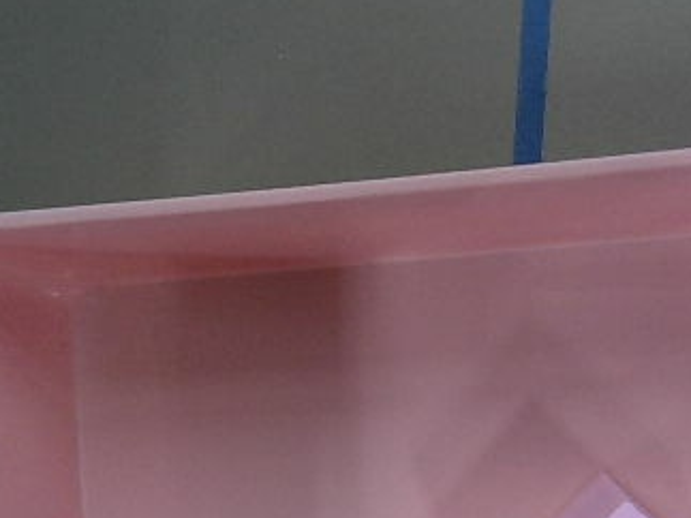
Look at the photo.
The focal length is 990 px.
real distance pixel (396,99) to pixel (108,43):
11.2 centimeters.
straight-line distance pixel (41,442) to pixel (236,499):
7.1 centimeters.
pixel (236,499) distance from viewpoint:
35.2 centimeters.
